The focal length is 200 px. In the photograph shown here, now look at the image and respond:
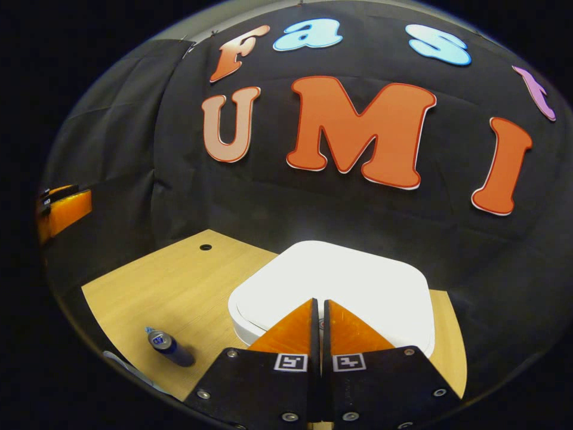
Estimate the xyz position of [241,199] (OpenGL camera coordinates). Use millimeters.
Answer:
(-173, 68, -715)

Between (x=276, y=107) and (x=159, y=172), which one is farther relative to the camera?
(x=159, y=172)

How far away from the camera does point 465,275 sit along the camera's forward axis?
1.120 feet

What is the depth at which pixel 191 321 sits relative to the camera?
1.241 feet

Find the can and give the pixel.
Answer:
[167, 346]

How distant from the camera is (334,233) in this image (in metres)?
0.549

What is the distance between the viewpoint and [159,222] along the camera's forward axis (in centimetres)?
88.3

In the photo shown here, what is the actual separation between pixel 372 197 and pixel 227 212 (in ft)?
1.946

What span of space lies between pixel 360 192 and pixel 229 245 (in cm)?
60.3

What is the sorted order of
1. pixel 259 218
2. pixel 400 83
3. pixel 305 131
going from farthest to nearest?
pixel 259 218 → pixel 305 131 → pixel 400 83

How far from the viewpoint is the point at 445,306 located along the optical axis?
353 millimetres

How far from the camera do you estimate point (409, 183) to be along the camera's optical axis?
370 millimetres

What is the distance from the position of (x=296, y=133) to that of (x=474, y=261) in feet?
2.147

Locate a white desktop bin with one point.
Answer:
(340, 280)

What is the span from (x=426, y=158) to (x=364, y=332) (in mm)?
420

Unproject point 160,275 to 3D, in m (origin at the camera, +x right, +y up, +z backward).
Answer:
(-0.460, -0.232, -0.538)

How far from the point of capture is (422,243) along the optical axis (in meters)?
0.407

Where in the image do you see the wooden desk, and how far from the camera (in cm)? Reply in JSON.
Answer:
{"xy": [173, 286], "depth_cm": 49.7}

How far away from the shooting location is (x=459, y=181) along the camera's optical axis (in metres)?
0.293

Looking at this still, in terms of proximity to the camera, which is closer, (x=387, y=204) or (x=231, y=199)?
(x=387, y=204)
